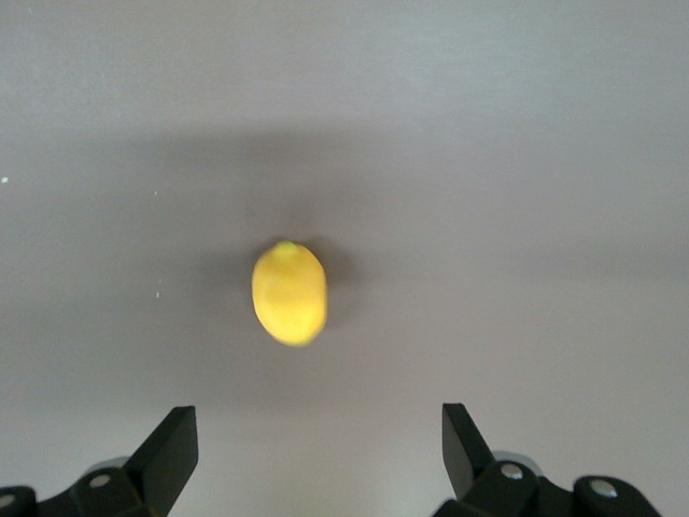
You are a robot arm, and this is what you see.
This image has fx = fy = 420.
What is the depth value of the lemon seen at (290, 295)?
33.2 cm

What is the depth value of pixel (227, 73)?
32.0 cm

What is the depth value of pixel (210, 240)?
36.9 cm

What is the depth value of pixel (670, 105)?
31.6 cm

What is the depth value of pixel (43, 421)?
44.9 cm

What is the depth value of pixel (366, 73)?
31.6 cm

